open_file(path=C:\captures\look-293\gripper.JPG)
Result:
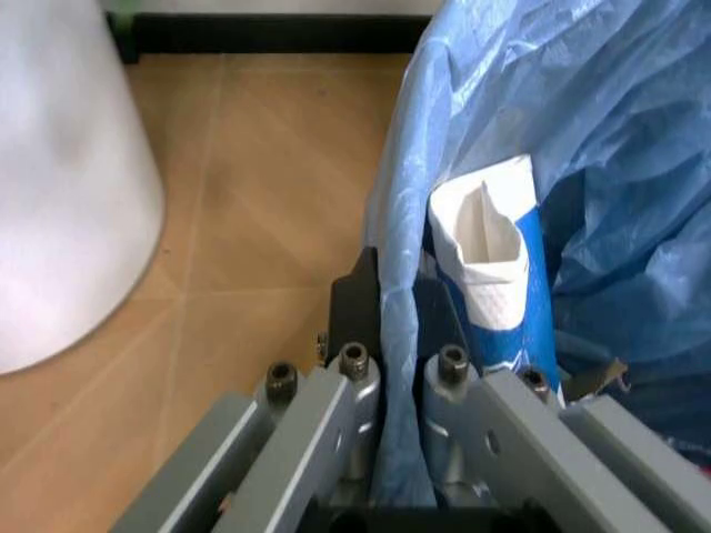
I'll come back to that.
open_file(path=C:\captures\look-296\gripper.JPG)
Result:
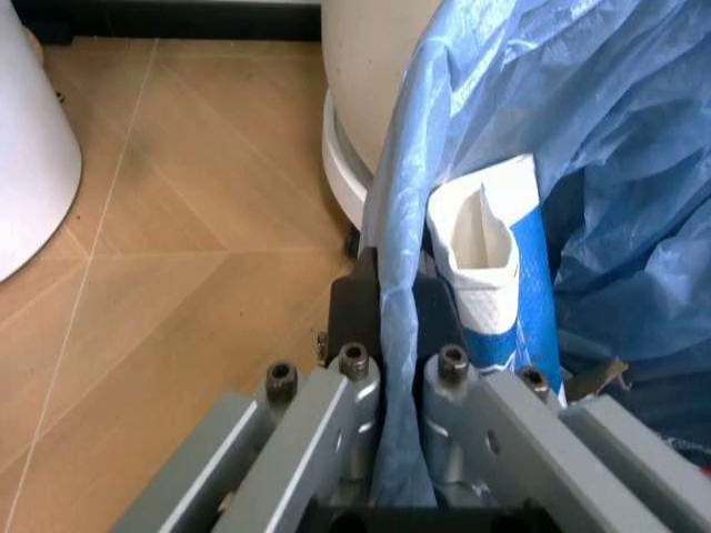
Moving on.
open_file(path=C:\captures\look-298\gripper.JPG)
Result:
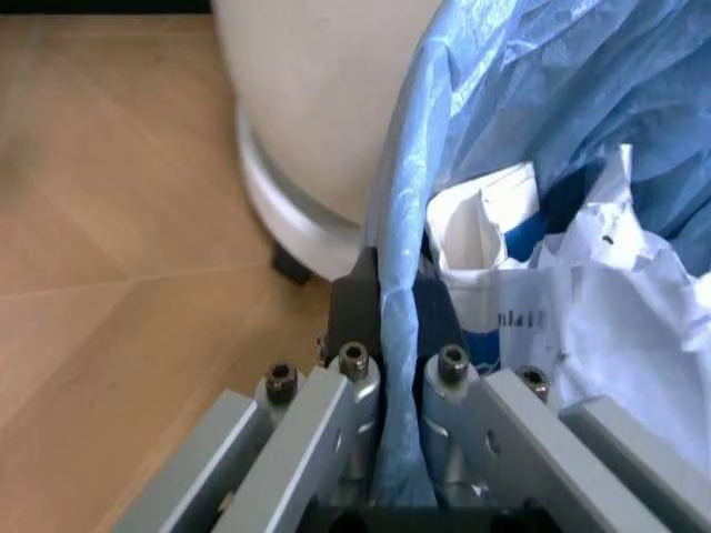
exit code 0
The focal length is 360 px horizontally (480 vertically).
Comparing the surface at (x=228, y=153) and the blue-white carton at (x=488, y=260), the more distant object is the surface at (x=228, y=153).
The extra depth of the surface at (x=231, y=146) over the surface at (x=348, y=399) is 47.5 centimeters.
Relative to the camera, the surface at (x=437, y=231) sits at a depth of 16.1 centimeters.
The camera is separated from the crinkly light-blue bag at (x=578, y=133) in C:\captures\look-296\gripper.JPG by 17.4 centimeters.
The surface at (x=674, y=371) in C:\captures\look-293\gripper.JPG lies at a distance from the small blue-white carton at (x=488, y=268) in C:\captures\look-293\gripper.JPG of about 13.5 centimeters.
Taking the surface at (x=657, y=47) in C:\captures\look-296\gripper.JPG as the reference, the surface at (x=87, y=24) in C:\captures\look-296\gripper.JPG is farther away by 58.1 centimeters.
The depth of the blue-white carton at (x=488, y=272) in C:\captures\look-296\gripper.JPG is 14.4 centimeters.
